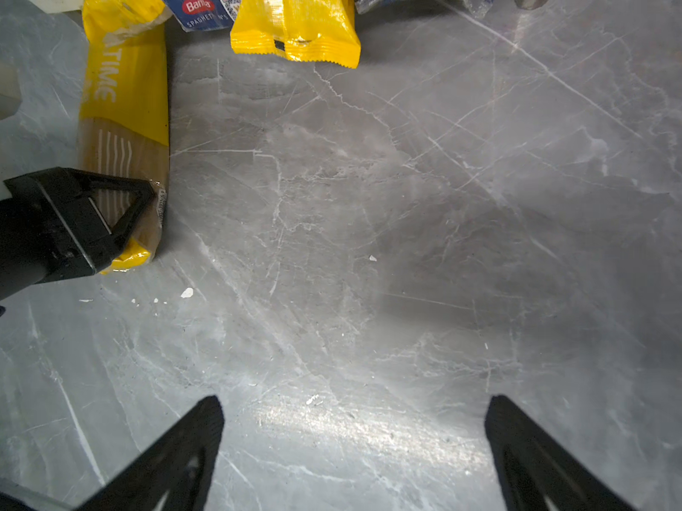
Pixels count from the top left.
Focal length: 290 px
Am I right that pixel (579, 23) is closer to the camera than pixel (673, 380), or not?
[A] No
[B] Yes
Answer: A
Distance of pixel (21, 225) relative to pixel (618, 87)?
[A] 40.6 cm
[B] 119.3 cm
[C] 69.6 cm
Answer: A
What's the spatial distance between pixel (579, 23) and pixel (673, 380)?
[A] 24.2 cm
[B] 52.8 cm
[C] 11.1 cm
Answer: A
Please report the distance between the lens and pixel (33, 233).
[A] 9.8 cm
[B] 18.9 cm
[C] 5.1 cm
[D] 36.4 cm
Answer: B
Find the depth of pixel (249, 252).
[A] 8.8 cm
[B] 12.6 cm
[C] 26.0 cm
[D] 18.1 cm
Answer: C
